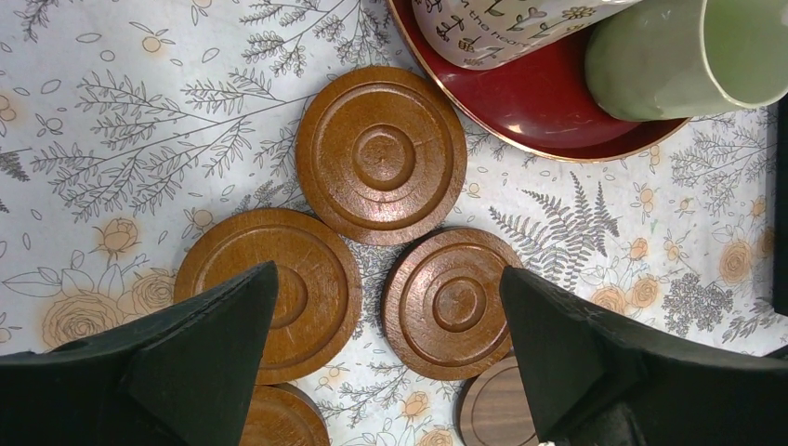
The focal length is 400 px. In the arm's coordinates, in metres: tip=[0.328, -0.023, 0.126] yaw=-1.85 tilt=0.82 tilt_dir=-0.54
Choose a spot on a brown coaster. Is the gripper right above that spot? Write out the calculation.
Brown coaster: at (381, 155)
Going straight down, the gripper lands at: (347, 243)
Error right in the image ≈ 0.022 m
Error up in the image ≈ 0.055 m
Image right, in the arm's axes = (cos(yaw), sin(yaw)) = (cos(-1.85), sin(-1.85)) = (-0.276, -0.961)
Image up, in the arm's axes = (-sin(yaw), cos(yaw)) = (0.961, -0.276)
Move = error right * image right + error up * image up = 0.022 * (-0.276, -0.961) + 0.055 * (0.961, -0.276) = (0.047, -0.036) m
New position = tip + move = (0.328, -0.023) + (0.047, -0.036) = (0.375, -0.059) m
Distance to move = sqrt(0.047^2 + (-0.036)^2) = 0.059 m
Lined up (within 0.02 m)? 0.059 >= 0.02, so no
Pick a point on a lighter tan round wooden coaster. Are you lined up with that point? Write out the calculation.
Lighter tan round wooden coaster: at (282, 418)
Going straight down, the gripper lands at: (347, 243)
Error right in the image ≈ -0.042 m
Error up in the image ≈ -0.113 m
Image right, in the arm's axes = (cos(yaw), sin(yaw)) = (cos(-1.85), sin(-1.85)) = (-0.276, -0.961)
Image up, in the arm's axes = (-sin(yaw), cos(yaw)) = (0.961, -0.276)
Move = error right * image right + error up * image up = -0.042 * (-0.276, -0.961) + (-0.113) * (0.961, -0.276) = (-0.097, 0.072) m
New position = tip + move = (0.328, -0.023) + (-0.097, 0.072) = (0.231, 0.049) m
Distance to move = sqrt((-0.097)^2 + 0.072^2) = 0.121 m
Lined up (within 0.02 m)? 0.121 >= 0.02, so no
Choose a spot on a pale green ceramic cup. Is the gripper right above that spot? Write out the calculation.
Pale green ceramic cup: at (688, 56)
Going straight down, the gripper lands at: (347, 243)
Error right in the image ≈ 0.171 m
Error up in the image ≈ 0.106 m
Image right, in the arm's axes = (cos(yaw), sin(yaw)) = (cos(-1.85), sin(-1.85)) = (-0.276, -0.961)
Image up, in the arm's axes = (-sin(yaw), cos(yaw)) = (0.961, -0.276)
Move = error right * image right + error up * image up = 0.171 * (-0.276, -0.961) + 0.106 * (0.961, -0.276) = (0.055, -0.194) m
New position = tip + move = (0.328, -0.023) + (0.055, -0.194) = (0.383, -0.217) m
Distance to move = sqrt(0.055^2 + (-0.194)^2) = 0.202 m
Lined up (within 0.02 m)? 0.202 >= 0.02, so no
